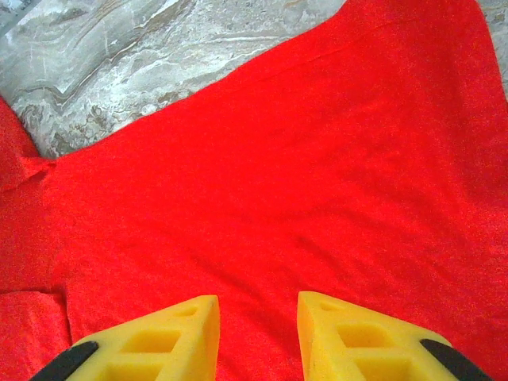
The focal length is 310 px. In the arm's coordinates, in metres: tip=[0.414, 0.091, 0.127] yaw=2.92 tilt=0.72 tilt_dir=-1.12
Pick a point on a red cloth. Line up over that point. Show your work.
Red cloth: pixel (337, 170)
Going straight down, the gripper lands at: (342, 263)
Gap right in the image: about 0.000 m
Gap up in the image: about 0.056 m
Image right, in the arm's axes = (cos(yaw), sin(yaw)) = (cos(2.92), sin(2.92)) = (-0.976, 0.220)
Image up, in the arm's axes = (-sin(yaw), cos(yaw)) = (-0.220, -0.976)
Move = gap right * image right + gap up * image up = 0.000 * (-0.976, 0.220) + 0.056 * (-0.220, -0.976) = (-0.012, -0.055) m
Target = tip + move = (0.414, 0.091) + (-0.012, -0.055) = (0.402, 0.036) m
Length of the move = sqrt((-0.012)^2 + (-0.055)^2) = 0.056 m
Lined up to begin with (within 0.02 m)? 0.056 >= 0.02, so no
